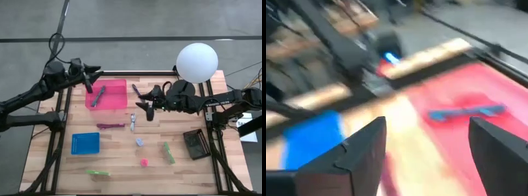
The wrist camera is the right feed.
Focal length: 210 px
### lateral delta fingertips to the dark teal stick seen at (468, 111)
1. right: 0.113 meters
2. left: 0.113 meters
1.

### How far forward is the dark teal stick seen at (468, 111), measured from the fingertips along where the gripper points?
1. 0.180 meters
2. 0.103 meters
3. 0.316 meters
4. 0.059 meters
3.

